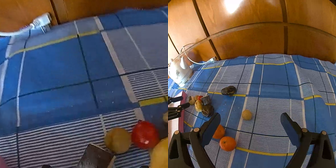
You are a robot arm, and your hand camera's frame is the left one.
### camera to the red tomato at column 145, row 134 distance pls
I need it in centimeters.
14.1 cm

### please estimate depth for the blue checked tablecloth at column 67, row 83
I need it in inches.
8.6 in

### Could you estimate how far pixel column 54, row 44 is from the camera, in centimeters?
28.4 cm

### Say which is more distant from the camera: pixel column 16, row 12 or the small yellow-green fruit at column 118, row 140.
Pixel column 16, row 12

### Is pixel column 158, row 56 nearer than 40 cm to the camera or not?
Yes

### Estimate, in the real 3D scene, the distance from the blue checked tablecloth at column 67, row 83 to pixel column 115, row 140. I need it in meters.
0.103 m

